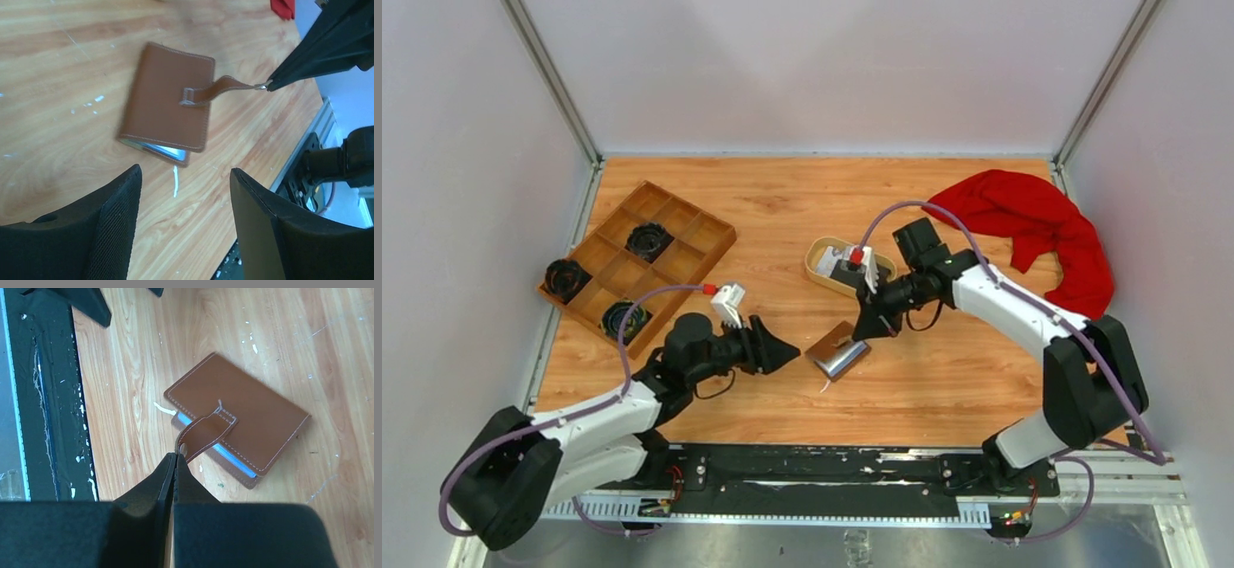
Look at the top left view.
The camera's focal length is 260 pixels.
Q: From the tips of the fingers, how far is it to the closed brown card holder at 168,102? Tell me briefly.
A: Something like 0.097 m.
